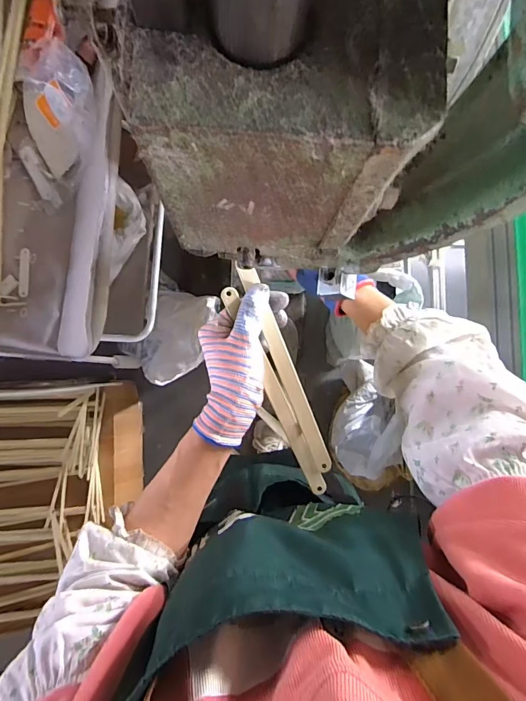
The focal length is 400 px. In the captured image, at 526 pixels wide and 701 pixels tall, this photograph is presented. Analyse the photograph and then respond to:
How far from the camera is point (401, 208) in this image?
230mm

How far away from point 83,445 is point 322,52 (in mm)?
1266

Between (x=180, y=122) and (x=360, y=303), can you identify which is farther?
(x=360, y=303)

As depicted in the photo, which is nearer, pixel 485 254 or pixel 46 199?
pixel 46 199

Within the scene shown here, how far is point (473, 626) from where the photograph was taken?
0.228m

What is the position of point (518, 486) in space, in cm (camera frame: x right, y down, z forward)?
(17.5, 9.3, 27.4)

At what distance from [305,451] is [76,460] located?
3.179 ft

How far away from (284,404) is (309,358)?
1.236 metres

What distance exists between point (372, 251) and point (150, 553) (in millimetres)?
318

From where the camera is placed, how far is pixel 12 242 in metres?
0.762

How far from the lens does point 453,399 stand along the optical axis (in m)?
0.372

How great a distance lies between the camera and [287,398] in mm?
403

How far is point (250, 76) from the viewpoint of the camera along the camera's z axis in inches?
5.10

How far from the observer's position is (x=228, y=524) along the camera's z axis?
0.371 m

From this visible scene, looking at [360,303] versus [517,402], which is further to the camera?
[360,303]

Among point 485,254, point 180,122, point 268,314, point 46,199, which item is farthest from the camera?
point 485,254

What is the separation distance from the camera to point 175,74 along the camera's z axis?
5.07 inches

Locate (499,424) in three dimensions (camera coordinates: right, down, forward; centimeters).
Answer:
(19.1, 6.0, 32.4)

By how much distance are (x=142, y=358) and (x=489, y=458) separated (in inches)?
45.87

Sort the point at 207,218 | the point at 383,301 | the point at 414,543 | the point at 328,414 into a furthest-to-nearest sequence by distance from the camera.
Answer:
the point at 328,414, the point at 383,301, the point at 414,543, the point at 207,218

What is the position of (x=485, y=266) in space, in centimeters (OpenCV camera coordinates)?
(45.5, -17.2, 82.3)

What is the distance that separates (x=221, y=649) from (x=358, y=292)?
0.371 metres

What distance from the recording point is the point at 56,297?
2.445ft
